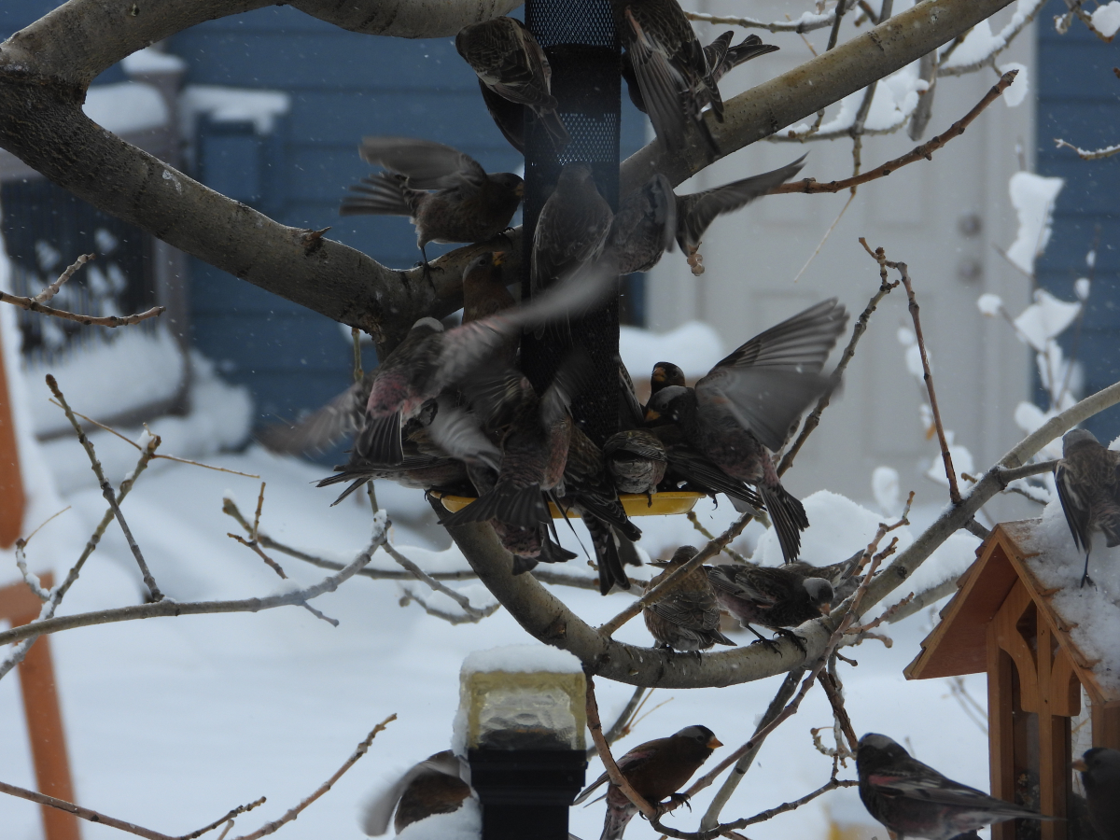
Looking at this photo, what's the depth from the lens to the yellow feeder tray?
Approximately 41.6 inches.
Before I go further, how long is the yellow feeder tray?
Approximately 7.9 inches.
